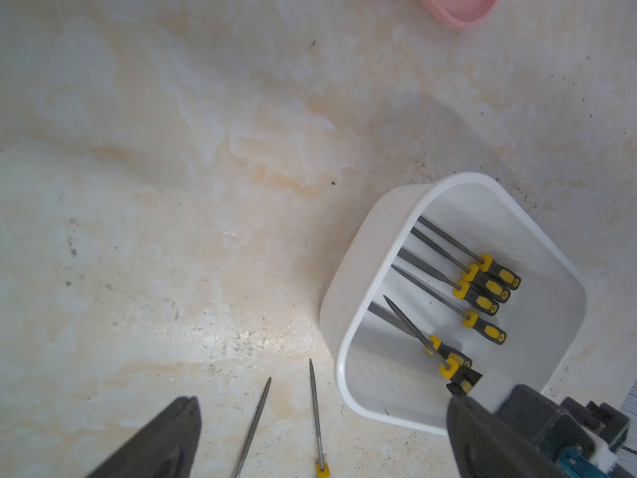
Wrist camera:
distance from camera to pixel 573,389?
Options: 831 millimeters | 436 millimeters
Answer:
436 millimeters
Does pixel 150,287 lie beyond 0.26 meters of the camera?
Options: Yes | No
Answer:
No
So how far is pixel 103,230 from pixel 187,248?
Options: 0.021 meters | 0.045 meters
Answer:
0.045 meters
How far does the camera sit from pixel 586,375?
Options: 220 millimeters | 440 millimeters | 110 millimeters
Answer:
440 millimeters
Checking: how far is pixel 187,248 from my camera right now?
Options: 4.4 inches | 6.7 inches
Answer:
6.7 inches
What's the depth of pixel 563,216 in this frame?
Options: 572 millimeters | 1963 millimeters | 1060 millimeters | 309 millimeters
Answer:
309 millimeters
